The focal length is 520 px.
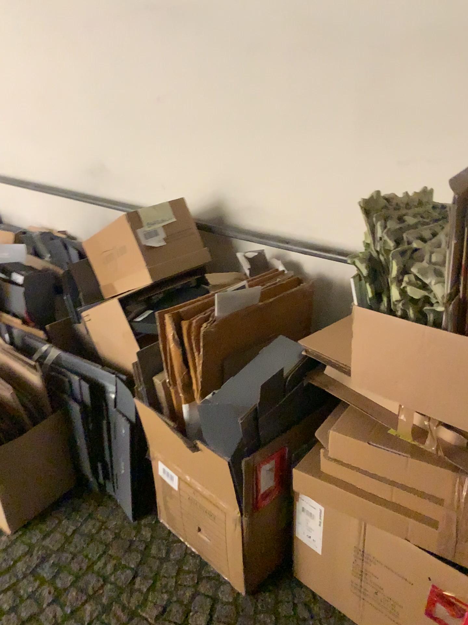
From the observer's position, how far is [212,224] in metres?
1.99

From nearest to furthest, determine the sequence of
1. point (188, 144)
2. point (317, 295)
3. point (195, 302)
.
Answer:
point (195, 302) < point (317, 295) < point (188, 144)

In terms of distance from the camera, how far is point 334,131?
1.53m

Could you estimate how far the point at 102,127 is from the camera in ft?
7.40

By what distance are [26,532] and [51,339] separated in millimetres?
702

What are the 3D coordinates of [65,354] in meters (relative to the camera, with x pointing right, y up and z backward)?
(-0.62, -0.18, -1.91)

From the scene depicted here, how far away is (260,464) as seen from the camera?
1340 millimetres

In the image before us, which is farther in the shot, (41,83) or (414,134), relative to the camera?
(41,83)

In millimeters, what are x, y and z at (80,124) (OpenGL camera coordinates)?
(-697, 826, -2357)

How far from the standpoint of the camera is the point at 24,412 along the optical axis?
5.57 feet

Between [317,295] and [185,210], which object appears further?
[185,210]

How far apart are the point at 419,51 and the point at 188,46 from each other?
2.77ft

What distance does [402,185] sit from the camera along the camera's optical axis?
1434mm

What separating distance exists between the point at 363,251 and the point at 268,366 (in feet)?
1.36

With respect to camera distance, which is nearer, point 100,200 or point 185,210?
point 185,210

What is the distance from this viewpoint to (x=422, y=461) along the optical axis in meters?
1.04

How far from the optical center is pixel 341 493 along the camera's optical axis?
119 centimetres

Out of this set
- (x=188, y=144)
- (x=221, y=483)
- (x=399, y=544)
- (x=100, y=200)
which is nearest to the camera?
(x=399, y=544)

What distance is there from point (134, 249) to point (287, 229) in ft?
1.73

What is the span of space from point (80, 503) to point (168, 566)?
1.43 ft

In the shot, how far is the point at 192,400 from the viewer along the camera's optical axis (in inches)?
57.2

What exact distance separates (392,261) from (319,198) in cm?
68

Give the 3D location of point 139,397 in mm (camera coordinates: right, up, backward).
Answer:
(-318, -312, -1746)
